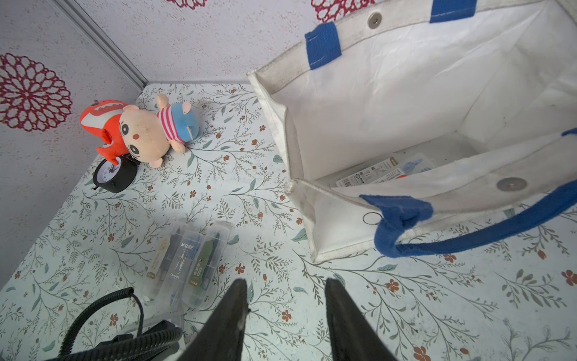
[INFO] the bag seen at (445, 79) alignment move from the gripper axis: Right 21.1 cm, then up 7.6 cm.
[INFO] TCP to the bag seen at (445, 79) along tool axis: 23.4 cm.
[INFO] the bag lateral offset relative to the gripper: Right 21.1 cm.
